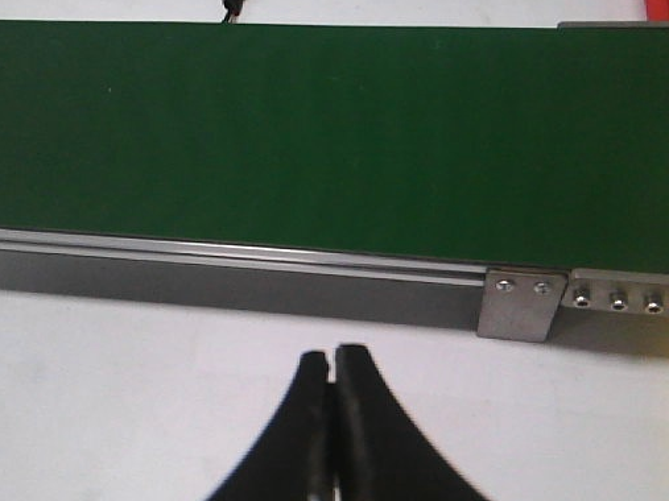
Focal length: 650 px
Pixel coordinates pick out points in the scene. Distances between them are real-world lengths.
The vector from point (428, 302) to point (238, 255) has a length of 4.3 in.
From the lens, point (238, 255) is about 11.9 in away.
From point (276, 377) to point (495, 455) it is 4.5 in.
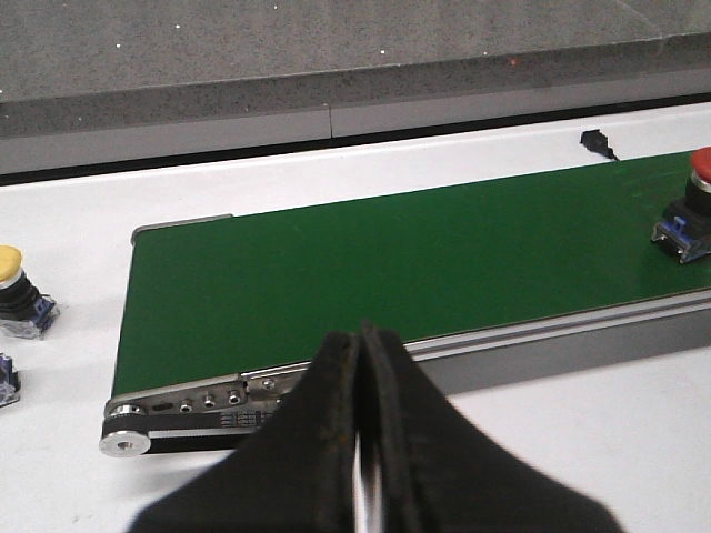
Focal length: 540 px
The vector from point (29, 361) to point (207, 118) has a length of 11.4 in.
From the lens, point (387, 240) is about 16.5 in away.
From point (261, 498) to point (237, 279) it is 13.5 in.
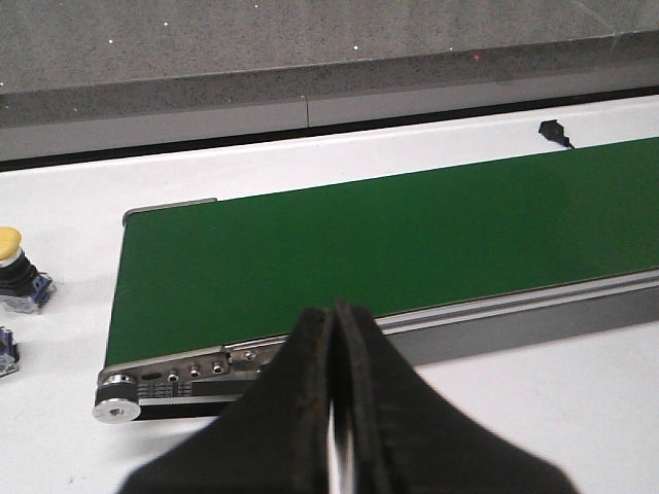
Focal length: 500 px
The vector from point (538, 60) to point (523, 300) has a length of 14.6 in.
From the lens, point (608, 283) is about 14.7 in away.
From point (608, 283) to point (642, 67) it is 16.8 in.
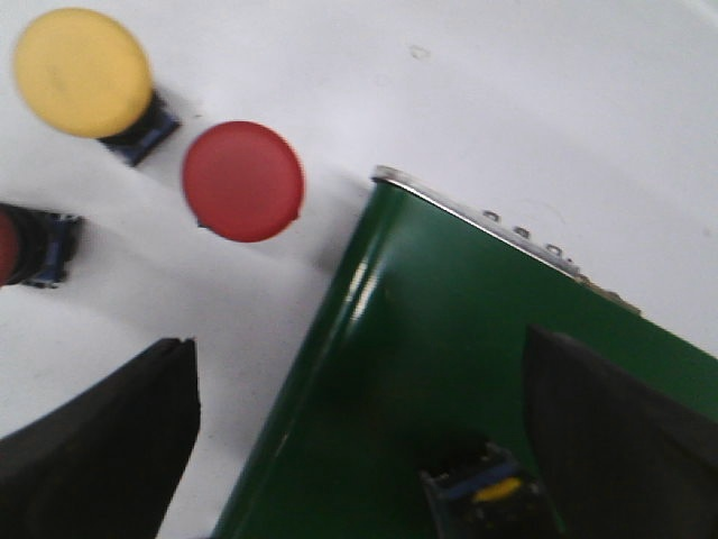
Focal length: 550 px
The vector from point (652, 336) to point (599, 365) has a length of 5.5 in.
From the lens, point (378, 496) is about 7.6 in away.
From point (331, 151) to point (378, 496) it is 5.8 in.
